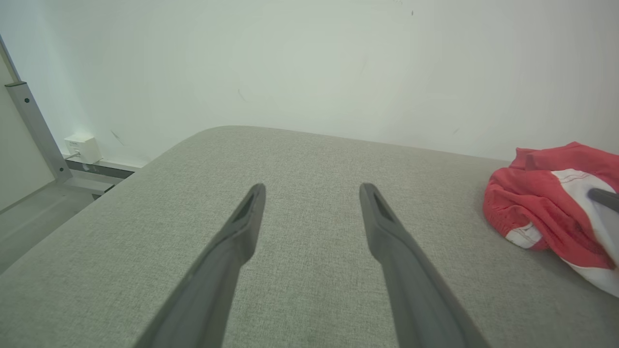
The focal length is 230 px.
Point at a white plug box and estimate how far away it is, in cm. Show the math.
Pixel: (80, 143)
Edges: (77, 134), (89, 163)
Span in pixels = sqrt((89 - 77)^2 + (163 - 134)^2) = 31 px
Real span ≈ 10.8 cm
Depth = focal length * real span / span in pixels = 230 * 10.8 / 31 = 80.1 cm
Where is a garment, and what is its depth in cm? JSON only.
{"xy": [542, 213], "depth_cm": 22.4}
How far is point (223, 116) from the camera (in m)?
0.692
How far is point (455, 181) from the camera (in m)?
0.348
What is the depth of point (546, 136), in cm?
58.5
